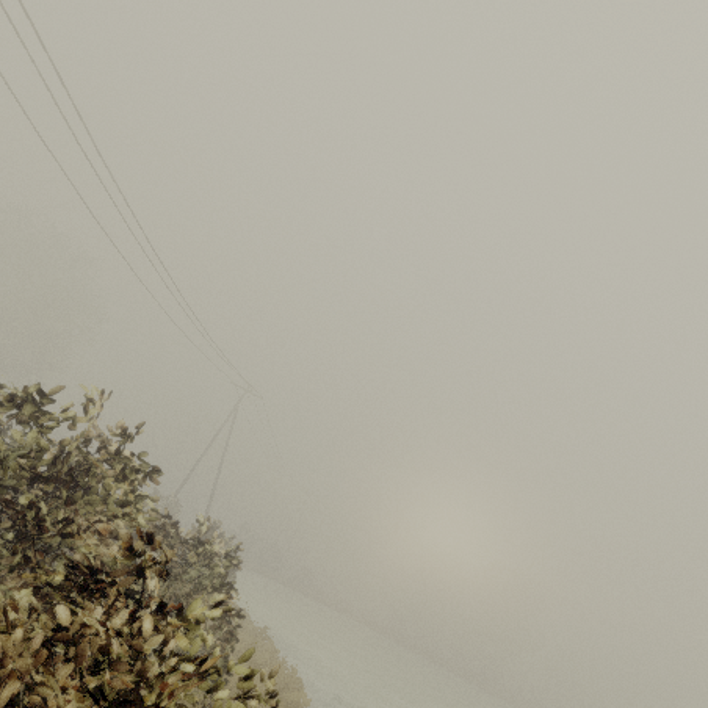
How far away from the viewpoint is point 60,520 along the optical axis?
441 cm

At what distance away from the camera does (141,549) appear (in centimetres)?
298

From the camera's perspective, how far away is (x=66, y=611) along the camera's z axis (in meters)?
2.28

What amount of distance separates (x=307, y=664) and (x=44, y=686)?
20.4 m

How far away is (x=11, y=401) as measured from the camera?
5033mm

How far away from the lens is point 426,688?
106 ft

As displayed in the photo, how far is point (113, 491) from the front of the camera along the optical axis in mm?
6189

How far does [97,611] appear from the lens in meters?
2.42

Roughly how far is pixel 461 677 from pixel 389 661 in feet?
66.9

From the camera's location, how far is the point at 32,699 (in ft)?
9.19

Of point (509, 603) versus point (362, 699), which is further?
point (509, 603)

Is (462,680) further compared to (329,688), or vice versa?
(462,680)

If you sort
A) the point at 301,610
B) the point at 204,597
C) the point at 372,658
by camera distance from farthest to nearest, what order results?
the point at 301,610, the point at 372,658, the point at 204,597

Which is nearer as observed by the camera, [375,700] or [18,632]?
[18,632]

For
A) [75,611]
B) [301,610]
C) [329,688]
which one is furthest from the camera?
[301,610]
